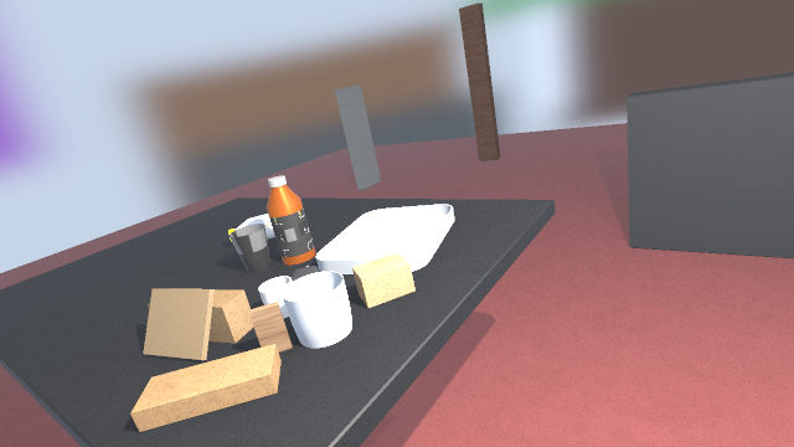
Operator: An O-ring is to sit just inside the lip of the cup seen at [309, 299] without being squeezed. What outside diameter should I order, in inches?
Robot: roughly 2.8 inches
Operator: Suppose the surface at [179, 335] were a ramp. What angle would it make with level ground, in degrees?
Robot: roughly 57 degrees
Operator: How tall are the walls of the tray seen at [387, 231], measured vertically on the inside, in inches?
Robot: roughly 0.8 inches
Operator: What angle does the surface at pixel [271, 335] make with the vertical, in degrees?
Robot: roughly 0 degrees
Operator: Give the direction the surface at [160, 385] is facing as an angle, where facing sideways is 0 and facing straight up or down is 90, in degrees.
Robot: roughly 90 degrees
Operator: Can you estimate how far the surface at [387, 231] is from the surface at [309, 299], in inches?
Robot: roughly 11.8 inches
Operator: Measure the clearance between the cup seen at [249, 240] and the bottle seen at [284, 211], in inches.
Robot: roughly 0.5 inches
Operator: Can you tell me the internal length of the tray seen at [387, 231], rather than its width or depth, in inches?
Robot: roughly 9.5 inches
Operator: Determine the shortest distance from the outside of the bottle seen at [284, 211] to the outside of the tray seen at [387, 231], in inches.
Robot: roughly 1.5 inches
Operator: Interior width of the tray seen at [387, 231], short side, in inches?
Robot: roughly 7.4 inches
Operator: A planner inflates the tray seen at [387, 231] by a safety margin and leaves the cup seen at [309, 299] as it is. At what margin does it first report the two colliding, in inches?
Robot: roughly 4.5 inches
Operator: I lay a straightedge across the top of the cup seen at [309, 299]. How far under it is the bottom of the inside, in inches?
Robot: roughly 2.3 inches
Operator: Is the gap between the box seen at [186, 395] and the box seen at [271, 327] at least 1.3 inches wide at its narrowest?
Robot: no
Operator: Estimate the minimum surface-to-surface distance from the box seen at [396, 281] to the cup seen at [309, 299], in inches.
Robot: roughly 1.0 inches
